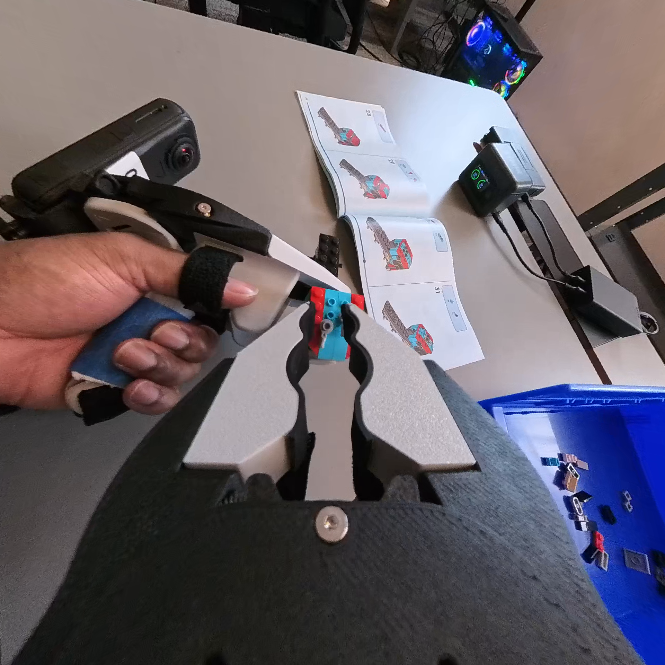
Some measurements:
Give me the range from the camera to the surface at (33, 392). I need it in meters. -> 0.129 m
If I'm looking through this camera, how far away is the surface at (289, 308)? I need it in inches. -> 10.3 in
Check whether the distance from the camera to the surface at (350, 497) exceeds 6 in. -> yes
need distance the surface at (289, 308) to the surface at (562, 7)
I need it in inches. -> 129.2 in
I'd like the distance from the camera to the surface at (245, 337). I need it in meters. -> 0.175 m
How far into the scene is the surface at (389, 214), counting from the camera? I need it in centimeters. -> 32.9 cm
